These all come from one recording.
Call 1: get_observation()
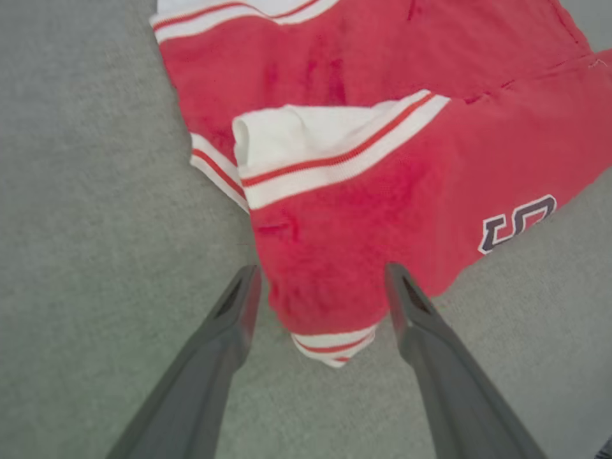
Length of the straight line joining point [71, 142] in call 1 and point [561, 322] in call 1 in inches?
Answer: roughly 13.3 inches
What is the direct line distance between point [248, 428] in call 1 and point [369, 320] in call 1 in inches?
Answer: roughly 3.1 inches
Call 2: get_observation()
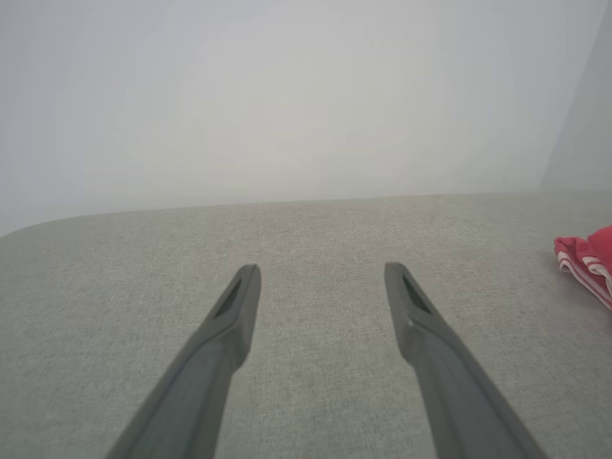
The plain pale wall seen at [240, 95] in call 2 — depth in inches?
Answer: roughly 20.2 inches
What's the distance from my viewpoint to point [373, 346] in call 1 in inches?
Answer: roughly 7.0 inches
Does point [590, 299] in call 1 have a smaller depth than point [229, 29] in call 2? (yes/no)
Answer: yes
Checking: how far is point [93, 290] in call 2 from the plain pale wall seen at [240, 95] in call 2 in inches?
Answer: roughly 14.1 inches
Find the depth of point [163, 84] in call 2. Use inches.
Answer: roughly 19.3 inches
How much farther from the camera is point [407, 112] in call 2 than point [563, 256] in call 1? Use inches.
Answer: 13.2 inches
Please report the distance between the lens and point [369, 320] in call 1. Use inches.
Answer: roughly 6.0 inches
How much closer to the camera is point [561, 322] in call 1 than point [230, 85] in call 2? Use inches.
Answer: 11.3 inches
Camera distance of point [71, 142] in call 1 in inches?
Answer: roughly 6.9 inches
